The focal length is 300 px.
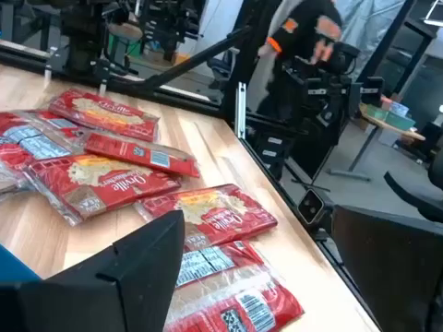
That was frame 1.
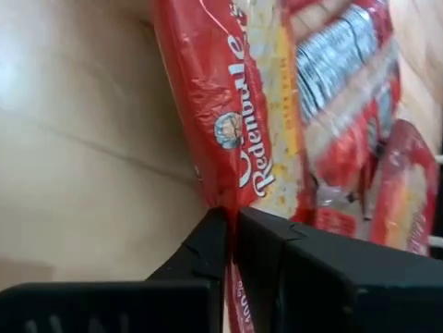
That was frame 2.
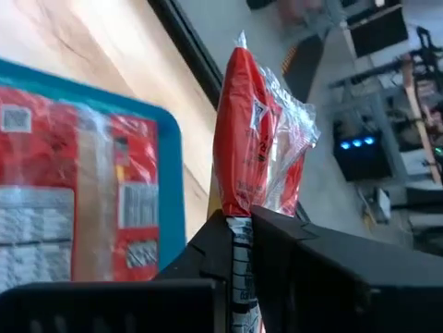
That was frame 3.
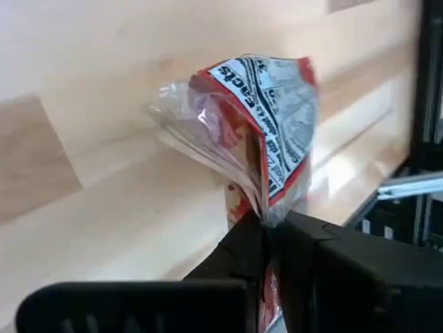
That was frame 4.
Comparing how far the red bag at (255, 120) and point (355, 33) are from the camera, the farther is point (355, 33).
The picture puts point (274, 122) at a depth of 10.0cm.
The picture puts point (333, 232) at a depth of 7.2cm.
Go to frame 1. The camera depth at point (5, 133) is 38.8cm.
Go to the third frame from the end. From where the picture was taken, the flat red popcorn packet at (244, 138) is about 10.7cm away.
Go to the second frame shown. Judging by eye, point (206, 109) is 9.6cm from the camera.
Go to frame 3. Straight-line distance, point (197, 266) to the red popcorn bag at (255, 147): 5.2cm.
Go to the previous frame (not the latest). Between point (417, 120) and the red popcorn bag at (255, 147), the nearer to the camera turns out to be the red popcorn bag at (255, 147).
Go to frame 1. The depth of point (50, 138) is 41.7cm.
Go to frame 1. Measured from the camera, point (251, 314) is 27.6cm away.
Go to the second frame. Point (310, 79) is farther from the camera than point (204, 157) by 7.7cm.
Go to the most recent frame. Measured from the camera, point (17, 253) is 13.6cm away.
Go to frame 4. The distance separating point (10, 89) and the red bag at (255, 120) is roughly 10.0cm.
